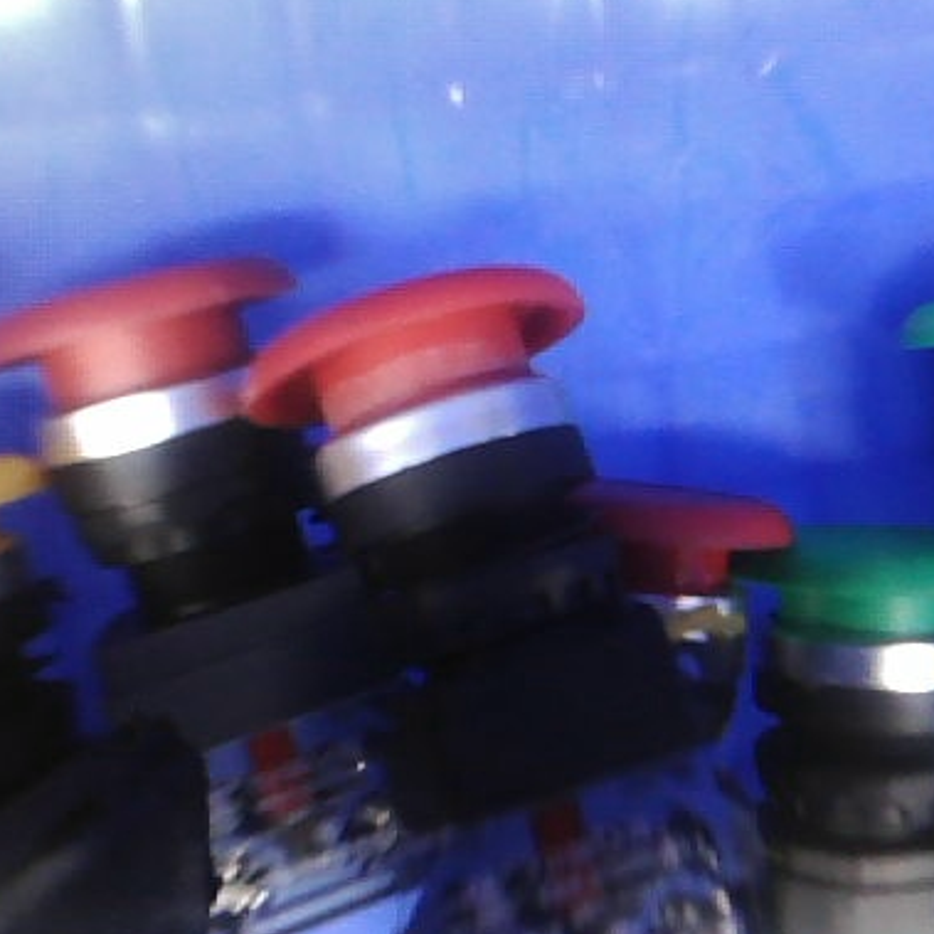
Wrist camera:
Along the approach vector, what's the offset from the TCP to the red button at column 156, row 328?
31 mm more.
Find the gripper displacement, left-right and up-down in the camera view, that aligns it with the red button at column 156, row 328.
Go 43 mm left and 46 mm up.
